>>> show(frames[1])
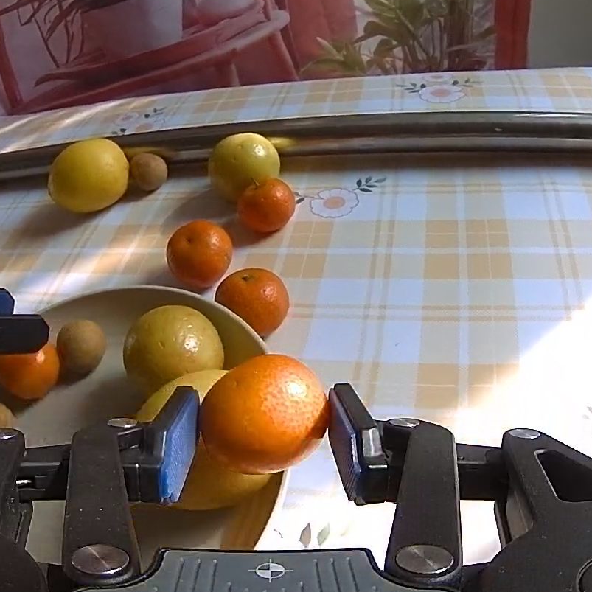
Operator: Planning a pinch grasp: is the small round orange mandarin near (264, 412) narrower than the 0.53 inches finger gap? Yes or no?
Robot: No
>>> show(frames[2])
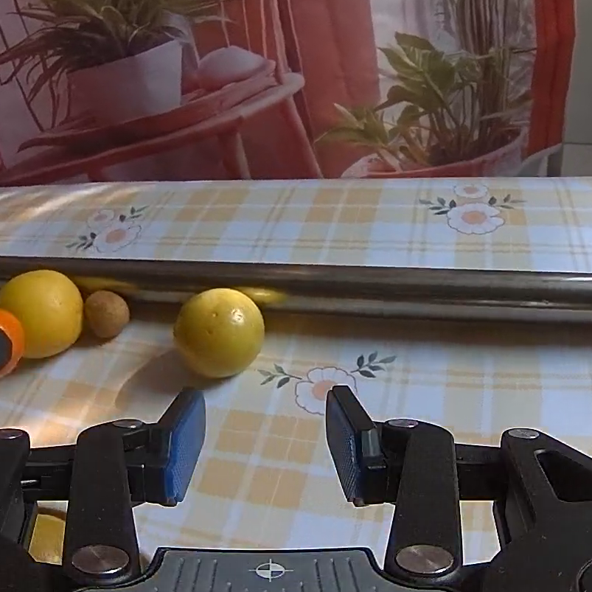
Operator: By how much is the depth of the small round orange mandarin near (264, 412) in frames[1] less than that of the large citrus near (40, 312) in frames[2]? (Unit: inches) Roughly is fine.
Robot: 7
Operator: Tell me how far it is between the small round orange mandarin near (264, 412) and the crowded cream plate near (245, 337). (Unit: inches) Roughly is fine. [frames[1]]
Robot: 5
